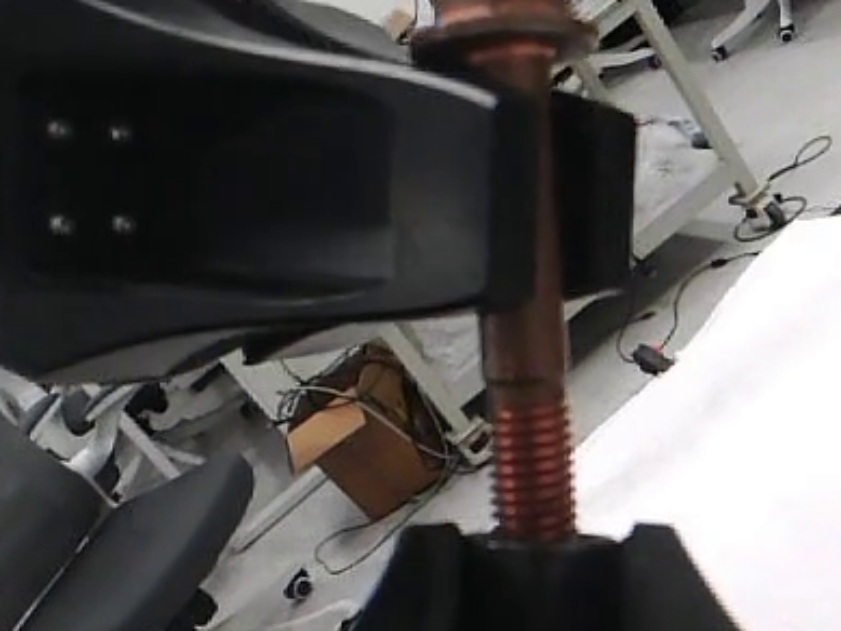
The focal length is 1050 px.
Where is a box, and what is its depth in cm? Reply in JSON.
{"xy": [368, 459], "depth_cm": 223.3}
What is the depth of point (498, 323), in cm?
12.6
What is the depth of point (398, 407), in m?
2.31
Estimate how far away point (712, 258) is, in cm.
246.0
